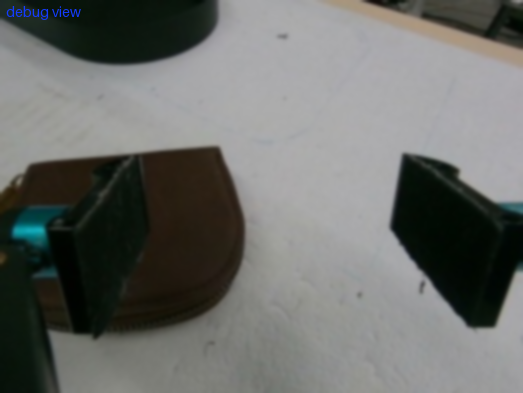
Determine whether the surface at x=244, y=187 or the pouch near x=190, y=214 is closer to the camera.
The pouch near x=190, y=214
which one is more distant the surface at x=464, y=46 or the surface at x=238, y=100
The surface at x=464, y=46
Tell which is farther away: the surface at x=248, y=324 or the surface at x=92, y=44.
The surface at x=92, y=44
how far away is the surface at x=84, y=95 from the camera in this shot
24.4 cm
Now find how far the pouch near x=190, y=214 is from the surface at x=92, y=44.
18.4 cm
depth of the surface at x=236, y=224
15.5 cm
